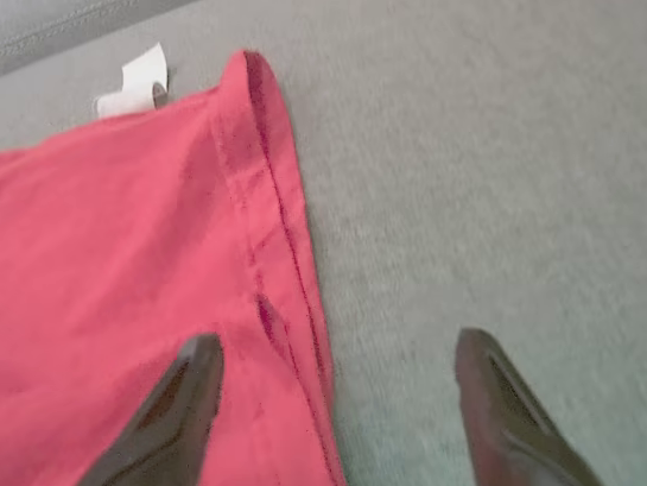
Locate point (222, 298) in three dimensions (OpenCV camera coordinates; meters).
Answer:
(-0.031, 0.018, 0.181)

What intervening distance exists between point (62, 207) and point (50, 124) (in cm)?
8.2

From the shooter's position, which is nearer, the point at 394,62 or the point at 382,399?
the point at 382,399

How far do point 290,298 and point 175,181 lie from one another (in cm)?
7.2

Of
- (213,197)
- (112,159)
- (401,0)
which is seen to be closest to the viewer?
(213,197)

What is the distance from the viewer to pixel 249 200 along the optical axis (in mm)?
208

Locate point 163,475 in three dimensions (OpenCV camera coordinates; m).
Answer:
(-0.022, 0.032, 0.077)

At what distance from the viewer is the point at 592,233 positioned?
0.174 meters

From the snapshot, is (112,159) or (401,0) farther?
(401,0)

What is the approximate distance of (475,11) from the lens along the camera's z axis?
26.8 centimetres

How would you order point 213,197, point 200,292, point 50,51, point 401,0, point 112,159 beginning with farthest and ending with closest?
point 50,51 > point 401,0 > point 112,159 > point 213,197 > point 200,292

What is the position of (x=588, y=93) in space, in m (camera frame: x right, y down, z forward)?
(0.095, -0.053, 0.214)

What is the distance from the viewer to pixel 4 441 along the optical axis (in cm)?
15.8

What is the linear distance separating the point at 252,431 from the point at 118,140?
0.149 meters

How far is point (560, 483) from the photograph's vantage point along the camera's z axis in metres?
0.071

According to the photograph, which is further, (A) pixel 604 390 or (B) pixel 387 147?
(B) pixel 387 147

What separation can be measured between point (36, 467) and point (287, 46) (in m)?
0.211

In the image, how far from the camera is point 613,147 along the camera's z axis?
19.4 cm

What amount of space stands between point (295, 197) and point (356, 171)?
0.081 feet

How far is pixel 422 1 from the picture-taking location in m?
0.285

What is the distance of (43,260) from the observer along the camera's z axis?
21.5 cm

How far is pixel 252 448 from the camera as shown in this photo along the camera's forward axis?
145mm

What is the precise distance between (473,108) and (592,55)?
2.06 inches
